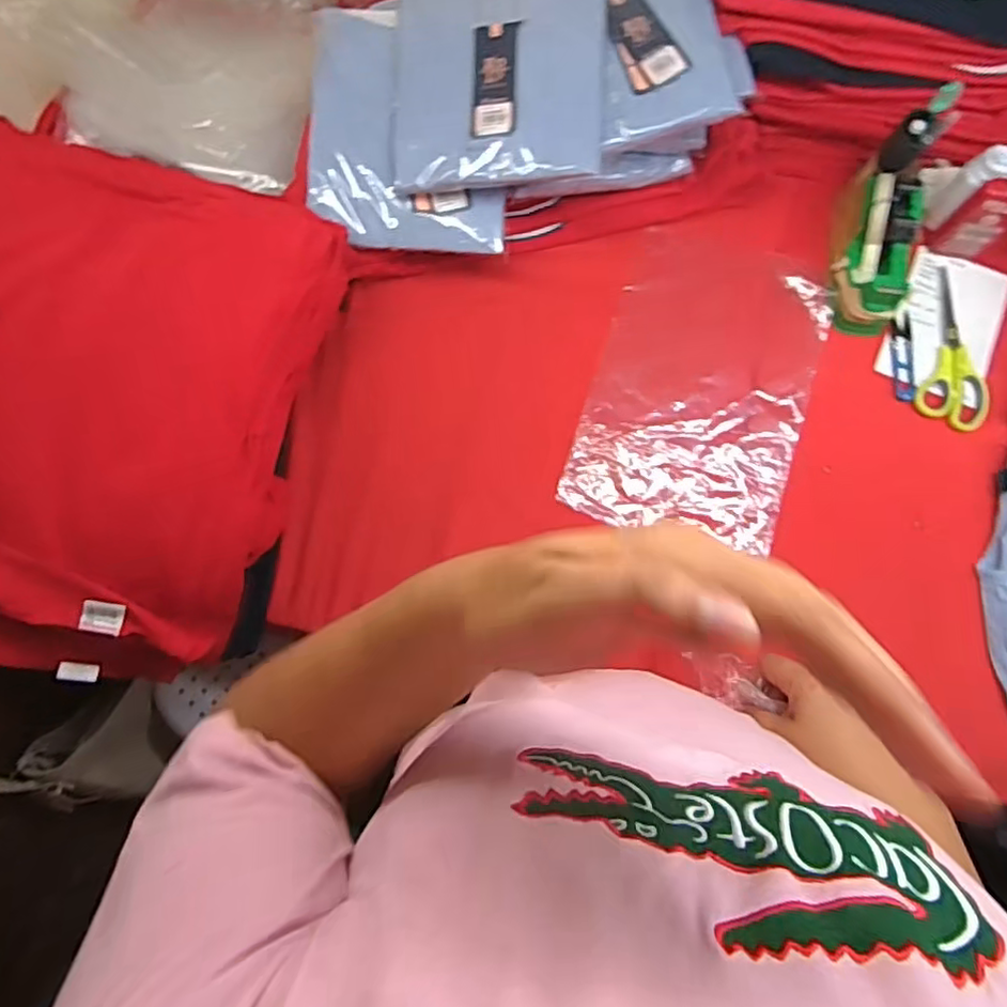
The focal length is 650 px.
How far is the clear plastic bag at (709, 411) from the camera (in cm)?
72.1
